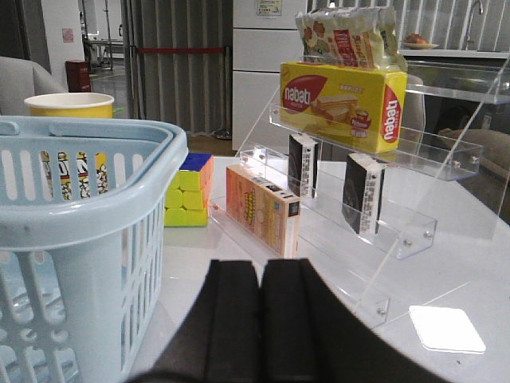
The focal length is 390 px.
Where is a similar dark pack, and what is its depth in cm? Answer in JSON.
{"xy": [301, 166], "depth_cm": 48.9}
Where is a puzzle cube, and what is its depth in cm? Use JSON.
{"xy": [188, 191], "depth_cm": 56.0}
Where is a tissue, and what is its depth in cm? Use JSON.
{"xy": [362, 194], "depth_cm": 40.5}
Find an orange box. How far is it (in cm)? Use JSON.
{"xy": [259, 208], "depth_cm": 52.2}
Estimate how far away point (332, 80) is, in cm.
49.1
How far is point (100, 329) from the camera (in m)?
0.260
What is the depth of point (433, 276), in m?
0.490
